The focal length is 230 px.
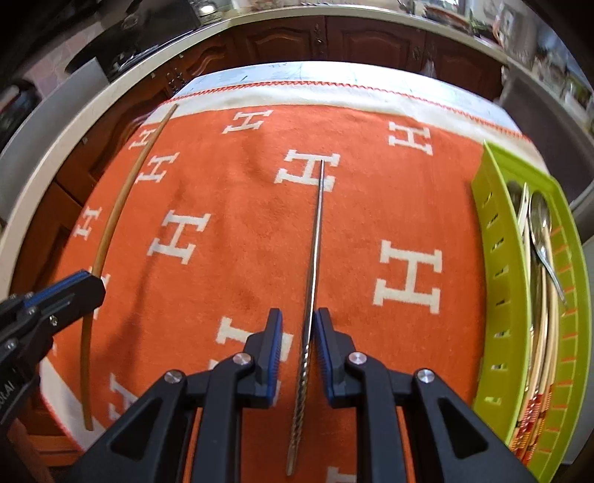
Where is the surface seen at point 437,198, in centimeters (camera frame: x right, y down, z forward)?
(11.3, -4.7, 15.4)

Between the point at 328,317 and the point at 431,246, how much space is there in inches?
3.54

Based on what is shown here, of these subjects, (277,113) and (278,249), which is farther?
(277,113)

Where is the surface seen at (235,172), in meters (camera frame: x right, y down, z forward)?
(-0.054, -0.073, 0.183)

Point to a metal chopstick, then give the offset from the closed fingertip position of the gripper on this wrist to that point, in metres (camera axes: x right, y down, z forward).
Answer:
(315, 245), offset (0.010, -0.043, 0.017)

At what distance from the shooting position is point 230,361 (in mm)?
77

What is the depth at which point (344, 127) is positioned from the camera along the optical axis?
7.73 inches

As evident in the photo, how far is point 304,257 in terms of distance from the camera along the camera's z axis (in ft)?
0.475

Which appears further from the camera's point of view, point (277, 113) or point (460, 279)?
point (277, 113)

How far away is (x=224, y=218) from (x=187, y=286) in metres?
0.057

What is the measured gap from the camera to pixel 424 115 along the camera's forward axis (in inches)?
7.96

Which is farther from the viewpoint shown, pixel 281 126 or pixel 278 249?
pixel 281 126

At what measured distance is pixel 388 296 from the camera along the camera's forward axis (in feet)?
0.423

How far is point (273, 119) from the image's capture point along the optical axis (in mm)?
212

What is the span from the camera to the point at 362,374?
2.88 inches

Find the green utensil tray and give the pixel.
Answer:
[501, 282]

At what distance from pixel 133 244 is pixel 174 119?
211 millimetres

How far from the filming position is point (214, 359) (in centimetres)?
12.3

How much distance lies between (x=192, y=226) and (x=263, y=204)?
0.195 feet
